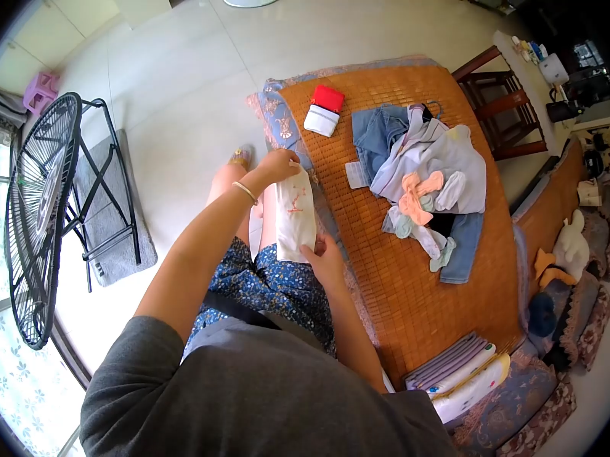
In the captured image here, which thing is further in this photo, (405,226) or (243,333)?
(405,226)

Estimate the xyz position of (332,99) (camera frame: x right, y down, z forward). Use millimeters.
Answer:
(80, -371, 603)

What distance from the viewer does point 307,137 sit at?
0.633 m

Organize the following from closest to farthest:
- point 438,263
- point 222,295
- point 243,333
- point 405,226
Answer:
point 243,333
point 222,295
point 405,226
point 438,263

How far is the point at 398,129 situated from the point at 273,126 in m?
0.365

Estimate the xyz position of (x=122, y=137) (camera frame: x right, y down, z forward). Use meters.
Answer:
(-0.994, -0.502, 0.918)

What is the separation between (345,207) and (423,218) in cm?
22.3

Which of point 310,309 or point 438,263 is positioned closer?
point 310,309

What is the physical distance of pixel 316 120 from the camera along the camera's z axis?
600mm

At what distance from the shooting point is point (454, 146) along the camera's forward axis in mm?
602

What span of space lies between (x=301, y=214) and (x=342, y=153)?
24.6 centimetres

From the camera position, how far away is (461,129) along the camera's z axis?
67.8cm

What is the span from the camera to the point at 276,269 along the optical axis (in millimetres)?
507

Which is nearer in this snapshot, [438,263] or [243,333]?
[243,333]

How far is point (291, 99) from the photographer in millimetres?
624

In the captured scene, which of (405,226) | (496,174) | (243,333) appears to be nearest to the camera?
(243,333)

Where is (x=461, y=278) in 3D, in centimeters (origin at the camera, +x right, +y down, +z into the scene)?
(58.5, 18.6, 72.4)

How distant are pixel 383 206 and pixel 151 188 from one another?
1078mm

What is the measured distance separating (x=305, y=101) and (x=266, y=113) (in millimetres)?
125

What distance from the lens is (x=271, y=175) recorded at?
44.2 cm

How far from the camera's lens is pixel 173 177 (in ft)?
3.514

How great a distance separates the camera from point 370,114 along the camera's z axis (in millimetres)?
603

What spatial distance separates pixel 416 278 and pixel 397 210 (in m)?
0.253
